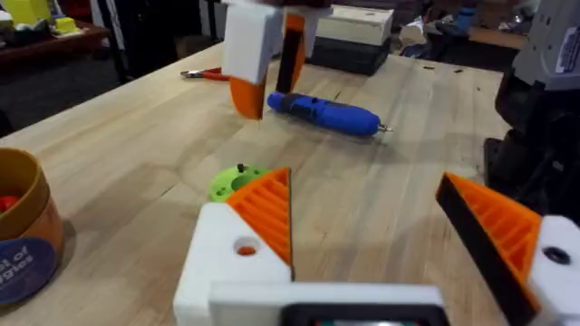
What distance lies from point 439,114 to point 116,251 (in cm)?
58.3

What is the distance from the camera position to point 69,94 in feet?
9.064

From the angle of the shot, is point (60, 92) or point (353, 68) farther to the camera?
point (60, 92)

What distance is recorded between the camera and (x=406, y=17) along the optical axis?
1.654 metres

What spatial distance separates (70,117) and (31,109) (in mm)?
2545

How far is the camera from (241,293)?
101 millimetres

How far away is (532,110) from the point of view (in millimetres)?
361

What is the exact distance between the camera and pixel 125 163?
0.476m

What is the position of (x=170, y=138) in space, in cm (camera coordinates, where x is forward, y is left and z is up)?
(53.7, 19.0, 4.6)

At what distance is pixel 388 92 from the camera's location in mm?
708

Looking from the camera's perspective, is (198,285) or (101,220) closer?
(198,285)

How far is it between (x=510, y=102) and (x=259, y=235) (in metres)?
0.388

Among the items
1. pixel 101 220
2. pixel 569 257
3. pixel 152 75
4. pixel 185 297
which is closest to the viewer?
pixel 185 297

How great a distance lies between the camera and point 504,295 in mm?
146

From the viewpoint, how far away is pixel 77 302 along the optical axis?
0.302 meters

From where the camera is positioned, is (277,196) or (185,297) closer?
(185,297)

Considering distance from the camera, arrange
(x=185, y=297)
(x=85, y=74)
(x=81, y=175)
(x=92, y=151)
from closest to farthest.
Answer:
(x=185, y=297) < (x=81, y=175) < (x=92, y=151) < (x=85, y=74)

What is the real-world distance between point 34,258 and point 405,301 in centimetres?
32.3

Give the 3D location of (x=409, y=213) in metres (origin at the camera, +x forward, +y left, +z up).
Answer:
(0.411, -0.152, -0.058)

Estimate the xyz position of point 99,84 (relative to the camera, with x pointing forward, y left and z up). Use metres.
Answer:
(2.950, 1.682, 0.731)

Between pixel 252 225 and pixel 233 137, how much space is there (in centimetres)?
41.0

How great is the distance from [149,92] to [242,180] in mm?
373

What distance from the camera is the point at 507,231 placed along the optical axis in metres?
0.166
